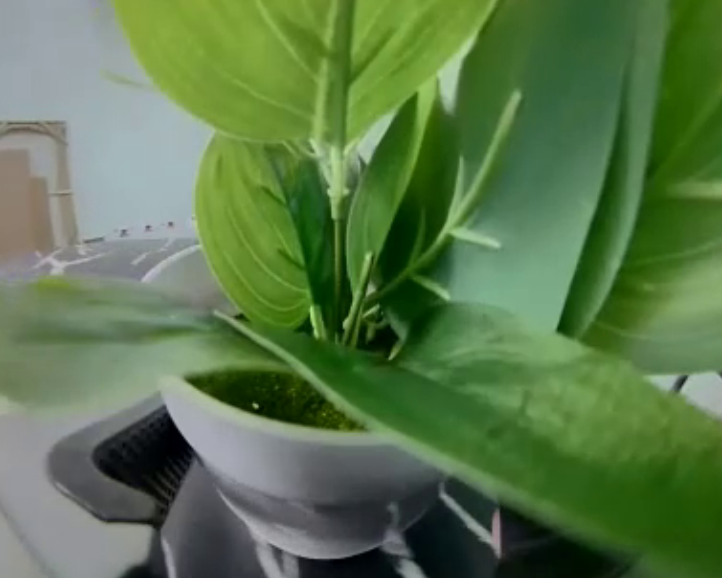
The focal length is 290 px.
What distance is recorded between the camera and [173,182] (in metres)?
2.586

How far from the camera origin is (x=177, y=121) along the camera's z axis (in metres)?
2.364

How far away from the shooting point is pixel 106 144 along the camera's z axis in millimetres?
1808

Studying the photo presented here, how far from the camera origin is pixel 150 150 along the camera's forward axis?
2225mm

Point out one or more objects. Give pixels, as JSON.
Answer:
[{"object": "small white pot", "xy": [307, 462]}]

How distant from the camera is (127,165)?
2062mm
